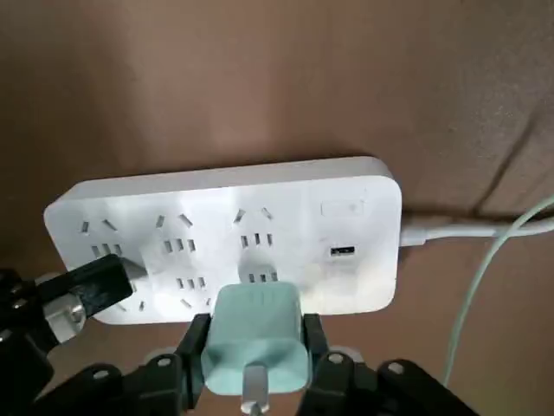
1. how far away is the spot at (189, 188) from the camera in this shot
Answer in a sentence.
I'd estimate 16.4 cm.
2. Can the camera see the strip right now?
yes
